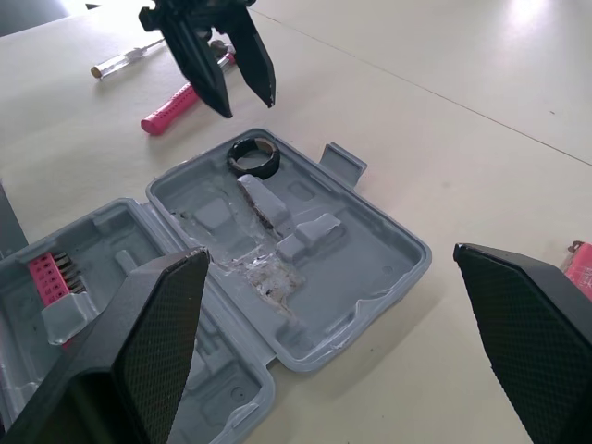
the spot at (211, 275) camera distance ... 9.4 in
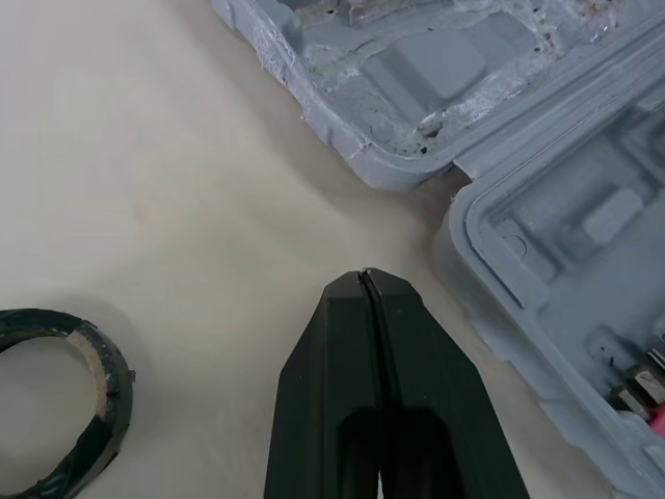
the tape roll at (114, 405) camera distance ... 3.5 in
